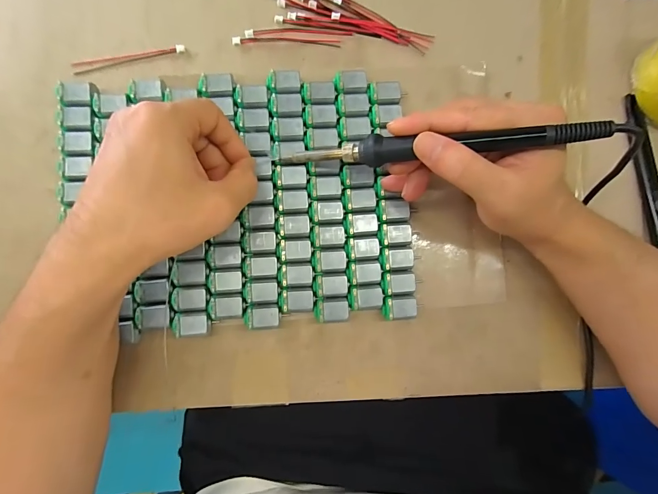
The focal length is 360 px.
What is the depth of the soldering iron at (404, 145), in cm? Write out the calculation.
Edge pixels: (290, 156), (611, 136)
Actual size across the view ≈ 21.2 cm
Size in pixels = √((611 − 290)² + (156 − 136)²) = 322 px
Distance from the camera = focal length × actual size / size in pixels = 360 × 21.2 / 322 = 23.7 cm
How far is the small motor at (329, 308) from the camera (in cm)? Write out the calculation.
Edge pixels: (313, 312), (349, 309)
Actual size across the view ≈ 2.9 cm
Size in pixels = √((349 − 313)² + (312 − 309)²) = 36 px
Distance from the camera = focal length × actual size / size in pixels = 360 × 2.9 / 36 = 29.0 cm
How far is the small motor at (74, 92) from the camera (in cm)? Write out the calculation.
Edge pixels: (56, 90), (97, 90)
Actual size across the view ≈ 3.3 cm
Size in pixels = 97 − 56 = 41 px
Distance from the camera = focal length × actual size / size in pixels = 360 × 3.3 / 41 = 29.0 cm
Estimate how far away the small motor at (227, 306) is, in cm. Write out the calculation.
Edge pixels: (207, 308), (243, 308)
Actual size across the view ≈ 2.8 cm
Size in pixels = 243 − 207 = 36 px
Distance from the camera = focal length × actual size / size in pixels = 360 × 2.8 / 36 = 28.0 cm
